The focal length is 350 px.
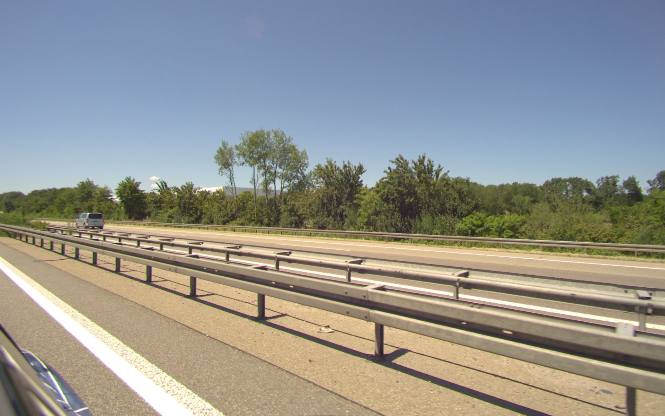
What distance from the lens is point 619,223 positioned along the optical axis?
64.2ft

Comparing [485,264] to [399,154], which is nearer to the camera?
[485,264]

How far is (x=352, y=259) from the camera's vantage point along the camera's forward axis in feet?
43.6

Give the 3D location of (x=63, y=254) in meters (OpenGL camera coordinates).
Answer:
(-9.50, -1.69, -12.42)

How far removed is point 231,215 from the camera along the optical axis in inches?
1773

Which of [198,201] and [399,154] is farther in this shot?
[198,201]

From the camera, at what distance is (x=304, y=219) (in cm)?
3792

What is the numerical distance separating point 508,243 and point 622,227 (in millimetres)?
6070

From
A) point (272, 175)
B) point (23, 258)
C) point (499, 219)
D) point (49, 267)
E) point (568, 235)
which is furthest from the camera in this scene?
point (272, 175)

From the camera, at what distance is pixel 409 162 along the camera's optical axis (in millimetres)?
28887

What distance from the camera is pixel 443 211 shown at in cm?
2636

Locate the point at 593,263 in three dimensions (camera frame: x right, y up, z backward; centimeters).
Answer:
(1059, -220, -1377)

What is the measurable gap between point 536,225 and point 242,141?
31.8m

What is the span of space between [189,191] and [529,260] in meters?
47.5

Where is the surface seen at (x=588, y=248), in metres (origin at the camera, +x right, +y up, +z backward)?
(13.44, -2.05, -17.79)

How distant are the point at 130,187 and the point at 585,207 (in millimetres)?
72542

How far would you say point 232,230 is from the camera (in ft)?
137

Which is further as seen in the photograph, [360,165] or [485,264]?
[360,165]

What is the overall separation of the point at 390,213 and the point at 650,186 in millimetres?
15695

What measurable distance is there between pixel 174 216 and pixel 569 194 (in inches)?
1959

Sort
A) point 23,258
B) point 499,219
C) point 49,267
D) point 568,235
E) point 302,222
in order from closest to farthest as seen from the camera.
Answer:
point 49,267
point 23,258
point 568,235
point 499,219
point 302,222

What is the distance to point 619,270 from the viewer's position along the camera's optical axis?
11899mm

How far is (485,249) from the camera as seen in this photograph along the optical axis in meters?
20.2
